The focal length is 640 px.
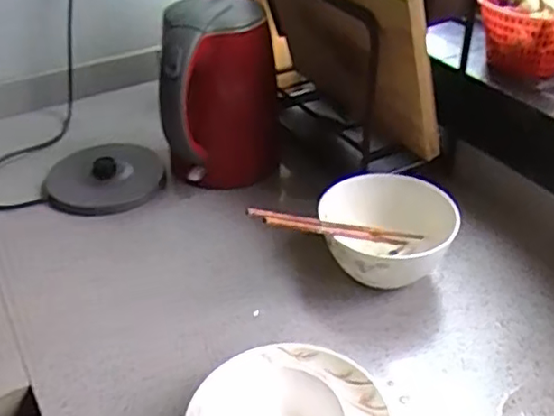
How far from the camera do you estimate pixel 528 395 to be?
60.1cm

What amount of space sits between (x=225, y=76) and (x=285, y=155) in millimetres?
195

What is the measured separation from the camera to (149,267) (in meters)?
0.797

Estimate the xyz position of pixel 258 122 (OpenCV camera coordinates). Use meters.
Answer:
(-0.031, -0.145, 1.085)

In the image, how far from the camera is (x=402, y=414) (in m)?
0.585

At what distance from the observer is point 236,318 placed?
2.253 feet

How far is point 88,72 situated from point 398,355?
837 mm

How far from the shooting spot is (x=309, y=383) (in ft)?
1.772

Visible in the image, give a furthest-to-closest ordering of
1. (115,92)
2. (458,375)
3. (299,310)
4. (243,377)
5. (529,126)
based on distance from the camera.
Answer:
(115,92) > (529,126) > (299,310) > (458,375) > (243,377)

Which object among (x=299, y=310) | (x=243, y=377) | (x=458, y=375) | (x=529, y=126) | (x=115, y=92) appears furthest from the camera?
(x=115, y=92)

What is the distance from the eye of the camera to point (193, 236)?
0.817m

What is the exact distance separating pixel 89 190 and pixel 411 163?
0.443m

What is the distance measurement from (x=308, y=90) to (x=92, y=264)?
1.501 feet

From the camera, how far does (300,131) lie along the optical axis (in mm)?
1099

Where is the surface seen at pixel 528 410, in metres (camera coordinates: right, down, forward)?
(0.231, 0.186, 0.586)

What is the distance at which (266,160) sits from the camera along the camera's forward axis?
115.7cm

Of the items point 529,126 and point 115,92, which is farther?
point 115,92

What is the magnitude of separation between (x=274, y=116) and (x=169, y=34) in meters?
0.318

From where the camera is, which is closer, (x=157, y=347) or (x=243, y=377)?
(x=243, y=377)

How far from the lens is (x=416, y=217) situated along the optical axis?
76.4cm

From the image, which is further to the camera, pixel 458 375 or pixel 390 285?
pixel 390 285

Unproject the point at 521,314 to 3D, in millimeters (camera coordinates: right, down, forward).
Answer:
(267, 116, 696)

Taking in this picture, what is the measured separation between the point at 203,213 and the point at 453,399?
0.408 meters
